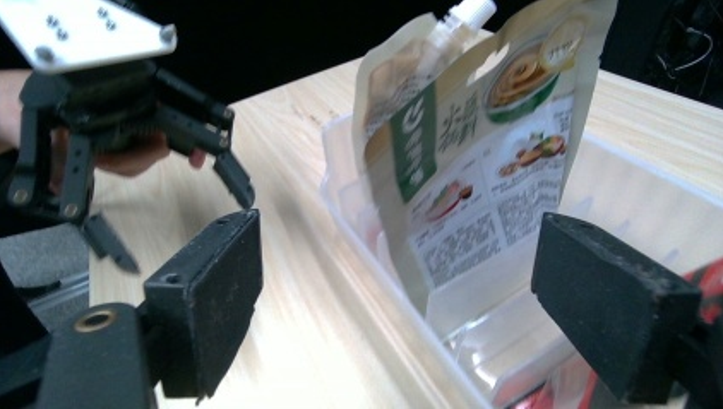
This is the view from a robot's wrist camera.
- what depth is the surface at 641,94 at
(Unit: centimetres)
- Around 41.1 centimeters
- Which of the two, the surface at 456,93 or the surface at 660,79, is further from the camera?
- The surface at 660,79
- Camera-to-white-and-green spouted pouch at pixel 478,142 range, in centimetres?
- Around 17.2 centimeters
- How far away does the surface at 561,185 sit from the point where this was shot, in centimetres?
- Around 20.3 centimeters
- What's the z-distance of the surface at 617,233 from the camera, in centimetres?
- Around 22.5 centimeters
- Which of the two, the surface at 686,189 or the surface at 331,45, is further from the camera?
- The surface at 331,45
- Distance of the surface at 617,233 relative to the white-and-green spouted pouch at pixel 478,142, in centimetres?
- Around 12.3 centimeters
